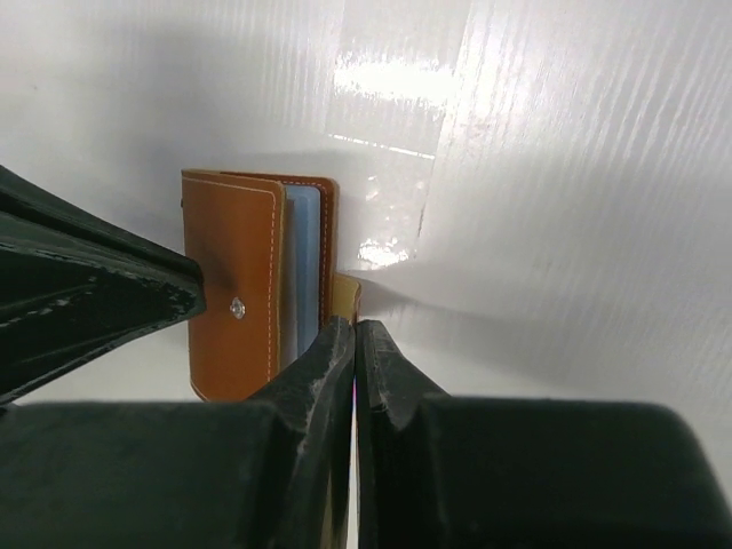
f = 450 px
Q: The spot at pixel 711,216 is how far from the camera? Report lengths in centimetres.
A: 15.8
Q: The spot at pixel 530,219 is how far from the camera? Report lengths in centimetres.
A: 17.5
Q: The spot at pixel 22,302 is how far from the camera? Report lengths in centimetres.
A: 13.5
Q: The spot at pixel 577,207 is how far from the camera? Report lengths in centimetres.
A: 16.9
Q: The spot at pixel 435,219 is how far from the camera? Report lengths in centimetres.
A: 18.5
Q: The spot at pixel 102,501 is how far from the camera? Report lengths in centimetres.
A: 2.8
